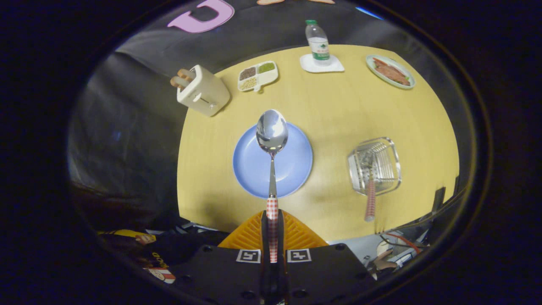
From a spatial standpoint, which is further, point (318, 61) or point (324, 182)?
point (318, 61)

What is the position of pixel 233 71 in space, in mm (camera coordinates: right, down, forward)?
(-192, -474, 518)

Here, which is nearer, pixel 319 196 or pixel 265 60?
pixel 319 196

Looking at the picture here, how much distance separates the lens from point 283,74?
406 mm

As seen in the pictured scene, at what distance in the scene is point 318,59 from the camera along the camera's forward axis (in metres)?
0.333

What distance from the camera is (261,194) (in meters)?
0.317

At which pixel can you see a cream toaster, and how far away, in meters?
[203,90], 0.353 meters

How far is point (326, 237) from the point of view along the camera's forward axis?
0.848 ft

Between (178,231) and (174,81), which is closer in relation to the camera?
(174,81)

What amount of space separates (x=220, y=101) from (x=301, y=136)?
32.1 centimetres

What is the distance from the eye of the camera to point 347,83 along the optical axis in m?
0.315

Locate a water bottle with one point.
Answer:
[317, 42]

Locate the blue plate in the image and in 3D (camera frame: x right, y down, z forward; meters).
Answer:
(250,170), at (-0.061, 0.035, 0.354)

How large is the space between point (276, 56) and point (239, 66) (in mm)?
189

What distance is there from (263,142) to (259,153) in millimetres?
188

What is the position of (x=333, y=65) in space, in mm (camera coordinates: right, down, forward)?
(204, -366, 337)

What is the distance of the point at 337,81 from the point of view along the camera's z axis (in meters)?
0.329

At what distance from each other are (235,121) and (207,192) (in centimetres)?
27.5

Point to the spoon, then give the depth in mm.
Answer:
(271,140), 167 mm

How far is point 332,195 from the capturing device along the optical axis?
11.13 inches

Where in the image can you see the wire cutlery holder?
(374,165)

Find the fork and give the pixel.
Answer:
(370,199)

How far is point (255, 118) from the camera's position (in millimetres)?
398
